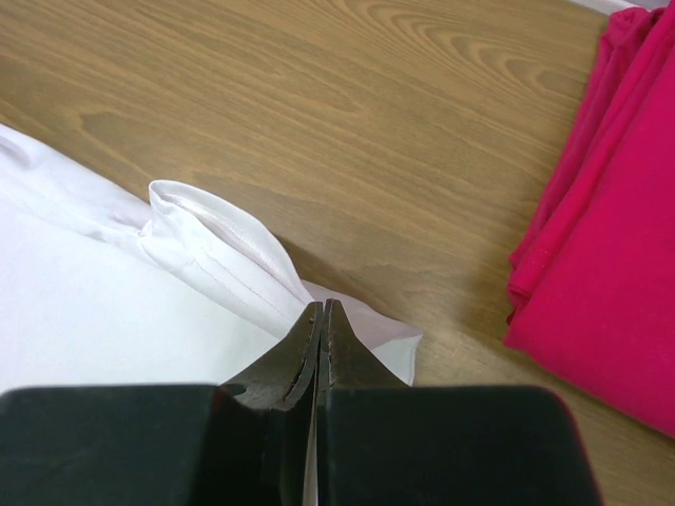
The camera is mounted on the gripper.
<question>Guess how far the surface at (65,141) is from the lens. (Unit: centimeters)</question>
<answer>31.7 cm</answer>
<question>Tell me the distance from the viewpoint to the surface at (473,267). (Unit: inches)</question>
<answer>10.6 in</answer>
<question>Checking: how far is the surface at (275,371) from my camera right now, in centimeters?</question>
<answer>8.5 cm</answer>
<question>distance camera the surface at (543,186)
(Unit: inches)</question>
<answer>10.7 in</answer>
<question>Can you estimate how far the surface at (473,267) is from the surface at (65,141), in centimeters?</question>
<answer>31.6 cm</answer>
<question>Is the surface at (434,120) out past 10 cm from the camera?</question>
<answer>Yes</answer>
